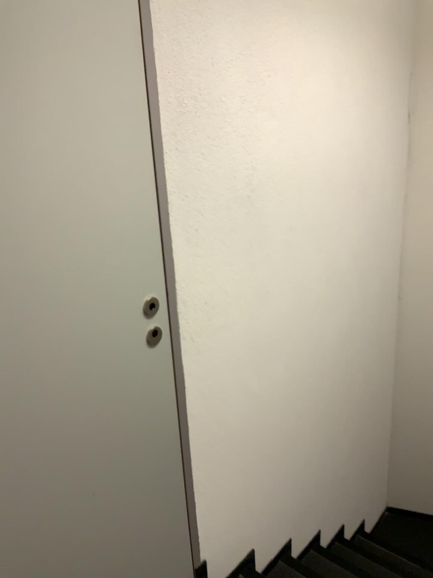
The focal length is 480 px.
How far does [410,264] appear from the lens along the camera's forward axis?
2.58 m

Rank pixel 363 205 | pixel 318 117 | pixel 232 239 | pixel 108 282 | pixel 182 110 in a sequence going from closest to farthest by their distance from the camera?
1. pixel 108 282
2. pixel 182 110
3. pixel 232 239
4. pixel 318 117
5. pixel 363 205

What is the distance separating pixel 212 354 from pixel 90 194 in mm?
660

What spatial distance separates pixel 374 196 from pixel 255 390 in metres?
1.11

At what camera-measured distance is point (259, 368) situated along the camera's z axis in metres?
1.72

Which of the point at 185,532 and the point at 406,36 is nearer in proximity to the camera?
the point at 185,532

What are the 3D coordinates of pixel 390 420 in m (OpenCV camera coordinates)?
(1.06, 0.83, 2.93)

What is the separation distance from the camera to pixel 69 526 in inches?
46.7

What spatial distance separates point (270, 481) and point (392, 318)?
125 centimetres

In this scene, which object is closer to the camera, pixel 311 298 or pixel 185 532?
pixel 185 532

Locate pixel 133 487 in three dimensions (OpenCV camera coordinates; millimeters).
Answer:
(-227, 563, 1331)

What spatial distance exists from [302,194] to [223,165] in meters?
0.45

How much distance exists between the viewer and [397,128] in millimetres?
2330

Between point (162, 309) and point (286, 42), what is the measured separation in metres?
0.93

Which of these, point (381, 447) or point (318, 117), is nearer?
point (318, 117)

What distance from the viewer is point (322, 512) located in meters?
2.35

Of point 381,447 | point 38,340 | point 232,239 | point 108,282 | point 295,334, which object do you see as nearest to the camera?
point 38,340

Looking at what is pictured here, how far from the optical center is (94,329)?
1.16 m

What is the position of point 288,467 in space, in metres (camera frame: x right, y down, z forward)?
(0.30, 0.77, 2.01)

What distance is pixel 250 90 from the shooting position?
1.44m

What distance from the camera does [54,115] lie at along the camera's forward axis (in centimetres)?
99

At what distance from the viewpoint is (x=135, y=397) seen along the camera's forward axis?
4.22 ft

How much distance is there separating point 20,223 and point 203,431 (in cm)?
90
